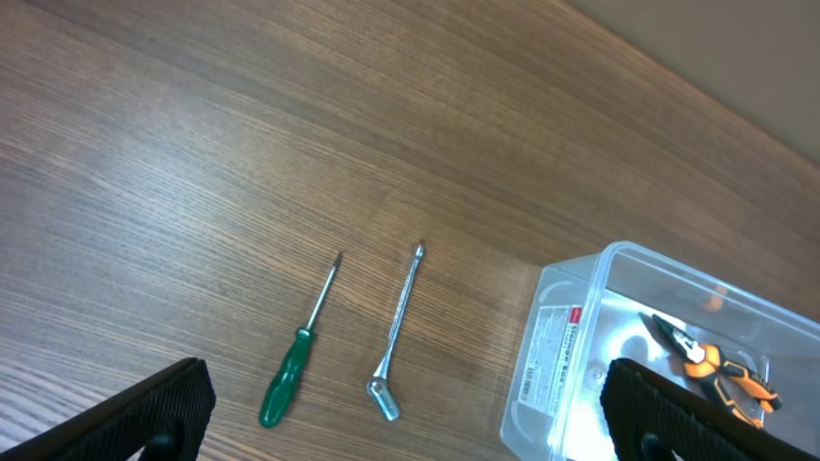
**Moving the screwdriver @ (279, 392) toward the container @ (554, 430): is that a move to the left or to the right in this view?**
right

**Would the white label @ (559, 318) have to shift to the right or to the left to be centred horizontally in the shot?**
left

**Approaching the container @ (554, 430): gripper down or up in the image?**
down

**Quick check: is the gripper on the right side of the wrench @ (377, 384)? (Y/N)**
Y

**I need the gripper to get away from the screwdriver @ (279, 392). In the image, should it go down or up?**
up

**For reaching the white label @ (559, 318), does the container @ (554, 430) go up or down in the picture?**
up

